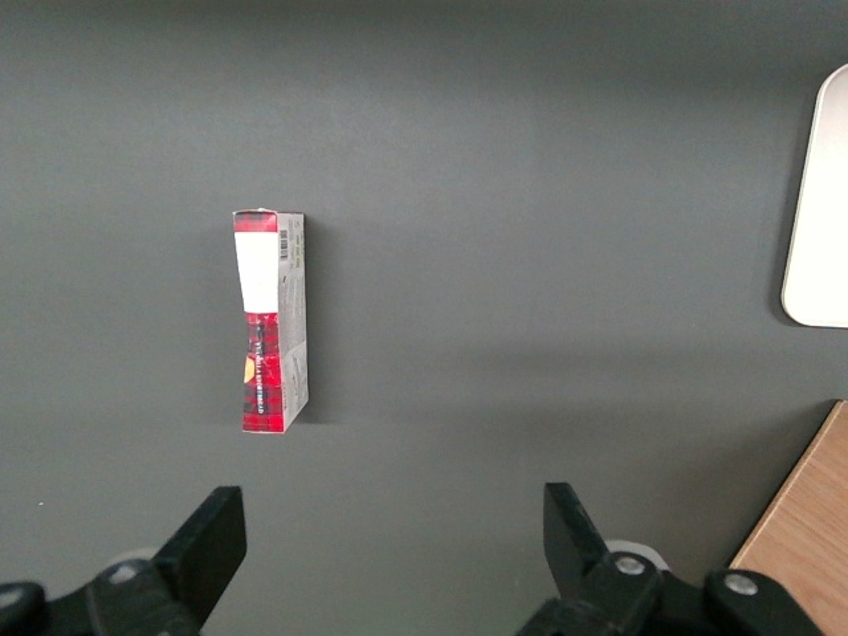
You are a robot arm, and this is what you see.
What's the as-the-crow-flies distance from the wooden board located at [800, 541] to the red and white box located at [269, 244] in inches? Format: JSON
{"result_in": 23.1}
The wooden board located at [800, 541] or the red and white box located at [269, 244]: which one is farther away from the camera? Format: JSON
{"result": "wooden board"}
